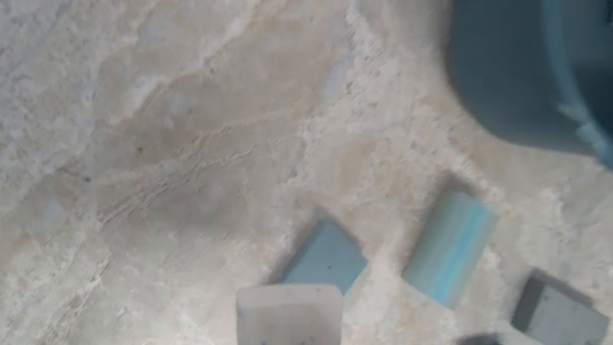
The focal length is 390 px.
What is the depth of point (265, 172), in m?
0.16
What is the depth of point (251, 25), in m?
0.16
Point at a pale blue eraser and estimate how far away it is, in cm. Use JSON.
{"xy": [328, 258], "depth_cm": 15.7}
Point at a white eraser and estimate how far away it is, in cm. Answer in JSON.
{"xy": [288, 327], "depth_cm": 8.7}
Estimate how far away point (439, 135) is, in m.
0.18
